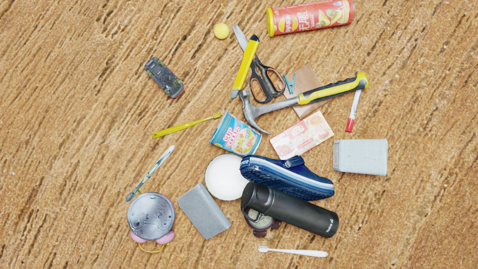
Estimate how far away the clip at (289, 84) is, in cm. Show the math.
Edges: (295, 73), (290, 94)
Physical size across the line of sight ≈ 5.6 cm
Apparent size = √((295 - 290)² + (94 - 73)²) = 22 px
Focal length ≈ 340 px
Depth = focal length × physical size / apparent size = 340 × 5.6 / 22 = 86.5 cm
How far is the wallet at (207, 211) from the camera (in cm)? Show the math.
Edges: (187, 190), (219, 233)
Physical size across the line of sight ≈ 13.3 cm
Apparent size = √((219 - 187)² + (233 - 190)²) = 54 px
Depth = focal length × physical size / apparent size = 340 × 13.3 / 54 = 83.7 cm
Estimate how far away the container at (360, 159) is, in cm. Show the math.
Edges: (332, 157), (387, 157)
Physical size across the line of sight ≈ 13.6 cm
Apparent size = 387 - 332 = 55 px
Depth = focal length × physical size / apparent size = 340 × 13.6 / 55 = 84.1 cm
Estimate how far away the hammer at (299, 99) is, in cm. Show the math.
Edges: (242, 106), (367, 87)
Physical size across the line of sight ≈ 31.8 cm
Apparent size = √((367 - 242)² + (106 - 87)²) = 126 px
Depth = focal length × physical size / apparent size = 340 × 31.8 / 126 = 85.8 cm
